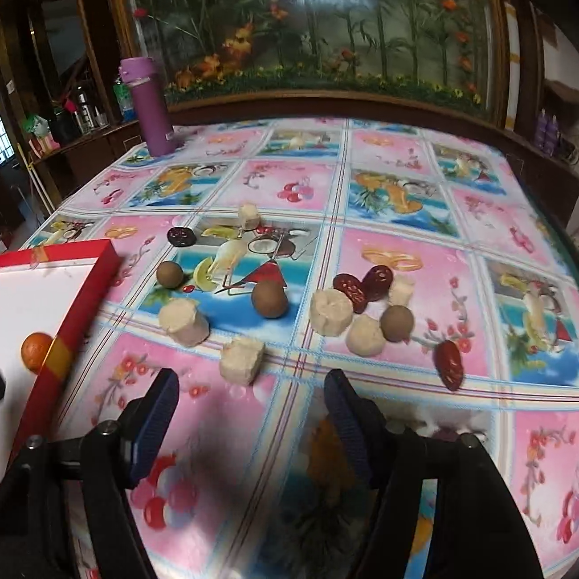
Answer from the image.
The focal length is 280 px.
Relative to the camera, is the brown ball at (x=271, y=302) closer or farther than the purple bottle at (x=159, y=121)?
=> closer
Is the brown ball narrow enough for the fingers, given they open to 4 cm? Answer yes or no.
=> Yes.
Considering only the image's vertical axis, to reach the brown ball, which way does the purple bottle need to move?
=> down
